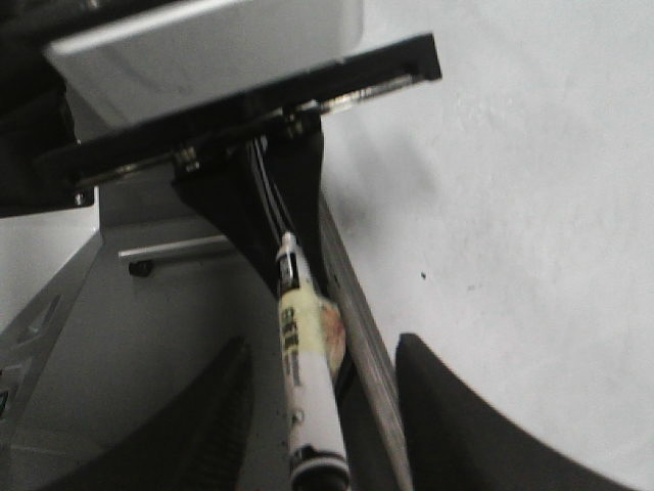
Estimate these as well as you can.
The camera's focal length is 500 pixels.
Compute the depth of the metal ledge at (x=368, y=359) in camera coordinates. 276 millimeters
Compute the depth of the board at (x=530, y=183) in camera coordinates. 253 millimeters
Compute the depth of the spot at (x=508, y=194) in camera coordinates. 258 millimeters
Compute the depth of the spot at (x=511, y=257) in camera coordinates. 246 millimeters
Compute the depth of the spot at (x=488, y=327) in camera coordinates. 243 millimeters
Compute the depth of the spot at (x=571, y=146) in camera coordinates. 246 millimeters
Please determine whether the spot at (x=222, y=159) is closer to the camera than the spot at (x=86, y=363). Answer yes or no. yes
